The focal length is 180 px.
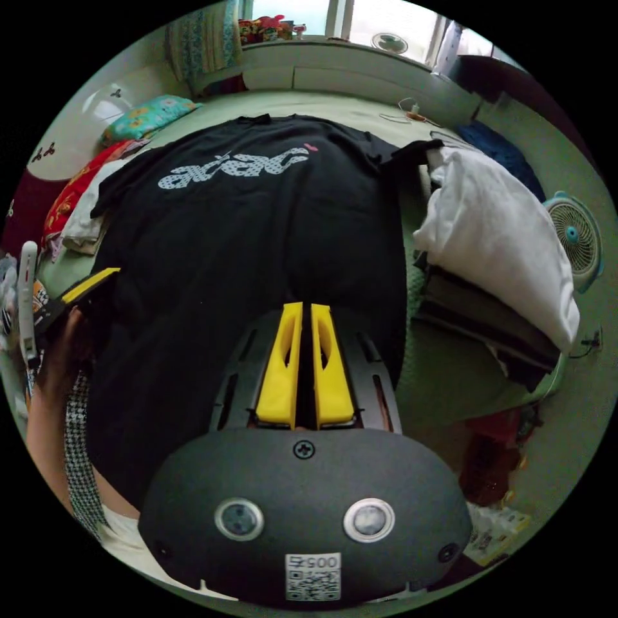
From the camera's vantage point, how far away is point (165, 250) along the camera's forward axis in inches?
7.08

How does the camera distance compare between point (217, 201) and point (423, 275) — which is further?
point (217, 201)

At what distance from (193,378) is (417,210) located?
1.052 ft

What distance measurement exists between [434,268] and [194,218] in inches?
11.20

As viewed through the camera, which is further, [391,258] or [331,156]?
[331,156]

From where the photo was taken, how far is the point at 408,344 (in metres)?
0.149

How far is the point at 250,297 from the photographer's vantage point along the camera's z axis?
155 mm

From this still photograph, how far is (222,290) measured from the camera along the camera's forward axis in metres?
0.160

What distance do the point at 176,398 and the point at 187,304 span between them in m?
0.096

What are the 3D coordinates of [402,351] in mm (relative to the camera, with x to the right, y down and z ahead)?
(79, 34, 143)

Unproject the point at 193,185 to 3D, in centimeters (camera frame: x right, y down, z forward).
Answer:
(-19.6, -21.1, 21.5)

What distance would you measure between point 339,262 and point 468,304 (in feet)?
0.407

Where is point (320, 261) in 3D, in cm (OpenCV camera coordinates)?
(0.8, -4.9, 17.0)

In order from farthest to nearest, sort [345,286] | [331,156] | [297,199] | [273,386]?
[331,156] → [297,199] → [345,286] → [273,386]

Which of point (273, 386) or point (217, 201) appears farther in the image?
point (217, 201)

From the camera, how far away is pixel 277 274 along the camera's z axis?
164mm

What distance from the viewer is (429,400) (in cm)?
15.6

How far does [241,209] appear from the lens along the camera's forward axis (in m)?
0.194

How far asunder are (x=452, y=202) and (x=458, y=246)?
0.033 metres

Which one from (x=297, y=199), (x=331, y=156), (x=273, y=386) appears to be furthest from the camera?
(x=331, y=156)

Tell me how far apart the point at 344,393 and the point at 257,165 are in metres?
0.328

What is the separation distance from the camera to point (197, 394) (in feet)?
0.452

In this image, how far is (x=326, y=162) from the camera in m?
0.220
